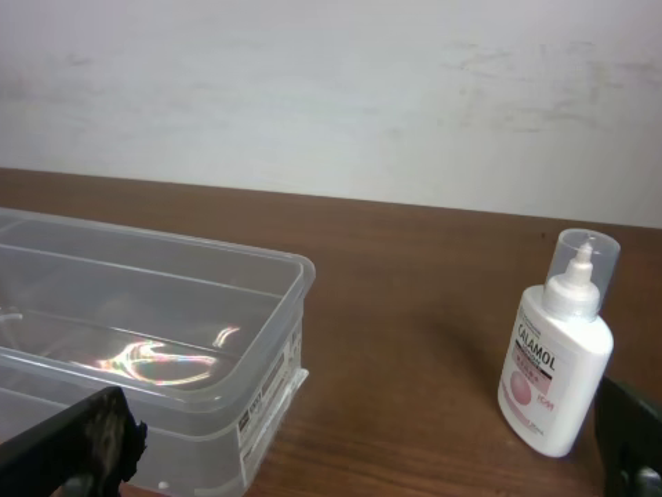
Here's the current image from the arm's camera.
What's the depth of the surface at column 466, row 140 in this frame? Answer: Estimated at 0.568 meters.
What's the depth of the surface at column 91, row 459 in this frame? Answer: Estimated at 0.082 meters.
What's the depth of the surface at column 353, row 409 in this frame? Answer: Estimated at 0.313 meters.
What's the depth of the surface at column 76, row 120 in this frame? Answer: Estimated at 0.693 meters.
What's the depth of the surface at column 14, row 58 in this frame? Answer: Estimated at 0.669 meters.
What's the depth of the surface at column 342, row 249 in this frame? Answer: Estimated at 0.514 meters.
